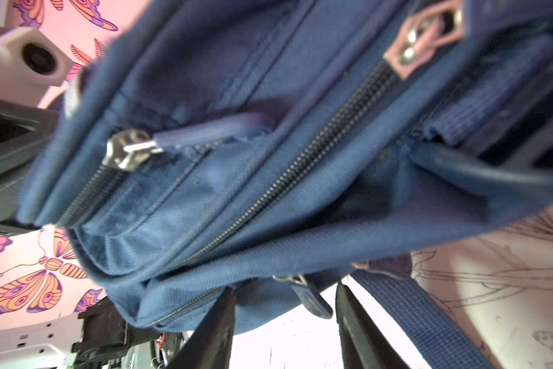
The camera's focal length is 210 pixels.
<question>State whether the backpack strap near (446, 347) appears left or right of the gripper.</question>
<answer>Right</answer>
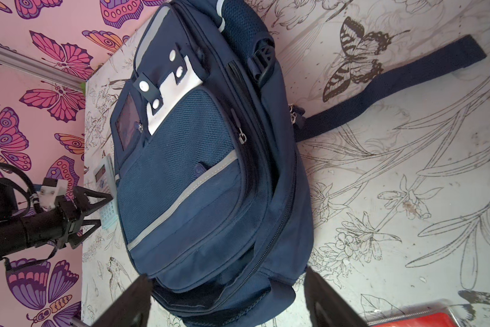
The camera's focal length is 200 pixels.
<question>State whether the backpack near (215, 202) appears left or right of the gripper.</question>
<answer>Left</answer>
